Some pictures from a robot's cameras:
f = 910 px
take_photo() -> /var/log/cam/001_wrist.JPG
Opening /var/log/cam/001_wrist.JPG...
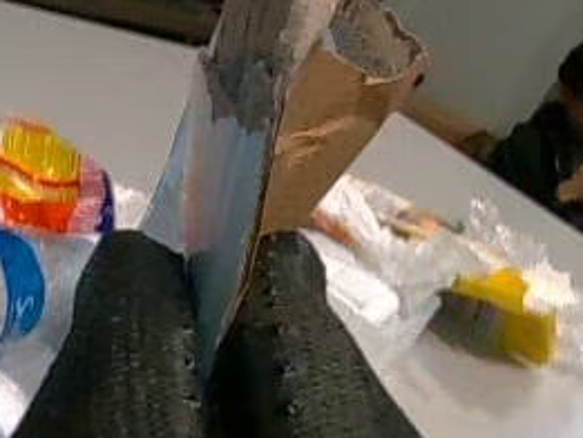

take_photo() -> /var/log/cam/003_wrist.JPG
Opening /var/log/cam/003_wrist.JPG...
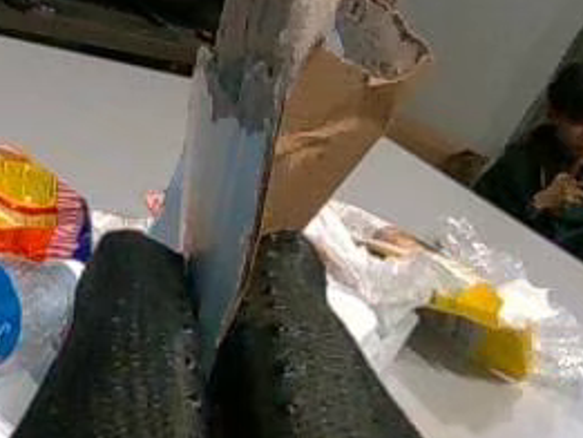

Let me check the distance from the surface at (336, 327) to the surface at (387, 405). They're about 9 millimetres apart.
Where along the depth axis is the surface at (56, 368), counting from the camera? Somewhere near 70 millimetres.
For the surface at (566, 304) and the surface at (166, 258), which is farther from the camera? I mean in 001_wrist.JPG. It would be the surface at (566, 304).
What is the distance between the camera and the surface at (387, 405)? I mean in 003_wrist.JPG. About 72 millimetres.
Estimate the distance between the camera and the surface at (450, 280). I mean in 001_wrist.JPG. Looks like 599 millimetres.
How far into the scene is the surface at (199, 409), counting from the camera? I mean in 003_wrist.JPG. Estimated at 66 millimetres.
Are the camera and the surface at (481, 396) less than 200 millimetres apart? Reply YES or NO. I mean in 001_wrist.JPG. NO.
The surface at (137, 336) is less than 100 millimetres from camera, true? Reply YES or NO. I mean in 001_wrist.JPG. YES.
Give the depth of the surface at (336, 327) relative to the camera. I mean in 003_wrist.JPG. Close to 79 millimetres.
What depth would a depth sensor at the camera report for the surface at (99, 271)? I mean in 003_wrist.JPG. 81 millimetres, roughly.
